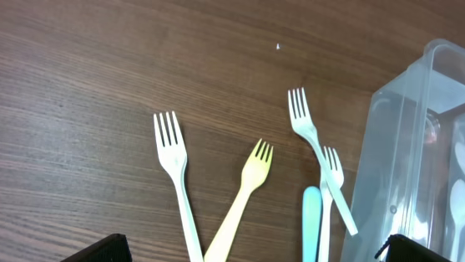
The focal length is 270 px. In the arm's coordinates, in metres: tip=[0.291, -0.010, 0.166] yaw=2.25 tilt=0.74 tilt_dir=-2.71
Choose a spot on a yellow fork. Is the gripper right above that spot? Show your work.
Yellow fork: pixel (255, 168)
Where the gripper would land: (218, 230)
Gap right in the image: about 0.035 m
Gap up in the image: about 0.061 m
Image right, in the arm's axes = (cos(yaw), sin(yaw)) = (cos(2.25), sin(2.25)) = (-0.628, 0.778)
Image up, in the arm's axes = (-sin(yaw), cos(yaw)) = (-0.778, -0.628)
Move = gap right * image right + gap up * image up = 0.035 * (-0.628, 0.778) + 0.061 * (-0.778, -0.628) = (-0.069, -0.011) m
New position = tip + move = (0.291, -0.010) + (-0.069, -0.011) = (0.222, -0.021) m
Distance to move = sqrt((-0.069)^2 + (-0.011)^2) = 0.070 m
Lined up (within 0.02 m)? 0.070 >= 0.02, so no
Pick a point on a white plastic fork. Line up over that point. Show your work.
White plastic fork: pixel (304, 128)
Where the gripper would land: (218, 230)
Gap right in the image: about 0.093 m
Gap up in the image: about 0.112 m
Image right, in the arm's axes = (cos(yaw), sin(yaw)) = (cos(2.25), sin(2.25)) = (-0.628, 0.778)
Image up, in the arm's axes = (-sin(yaw), cos(yaw)) = (-0.778, -0.628)
Move = gap right * image right + gap up * image up = 0.093 * (-0.628, 0.778) + 0.112 * (-0.778, -0.628) = (-0.146, 0.002) m
New position = tip + move = (0.291, -0.010) + (-0.146, 0.002) = (0.145, -0.008) m
Distance to move = sqrt((-0.146)^2 + 0.002^2) = 0.146 m
Lined up to begin with (within 0.02 m)? 0.146 >= 0.02, so no
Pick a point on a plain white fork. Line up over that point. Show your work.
Plain white fork: pixel (330, 153)
Where the gripper would land: (218, 230)
Gap right in the image: about 0.125 m
Gap up in the image: about 0.085 m
Image right, in the arm's axes = (cos(yaw), sin(yaw)) = (cos(2.25), sin(2.25)) = (-0.628, 0.778)
Image up, in the arm's axes = (-sin(yaw), cos(yaw)) = (-0.778, -0.628)
Move = gap right * image right + gap up * image up = 0.125 * (-0.628, 0.778) + 0.085 * (-0.778, -0.628) = (-0.145, 0.044) m
New position = tip + move = (0.291, -0.010) + (-0.145, 0.044) = (0.146, 0.034) m
Distance to move = sqrt((-0.145)^2 + 0.044^2) = 0.152 m
Lined up to begin with (within 0.02 m)? 0.152 >= 0.02, so no
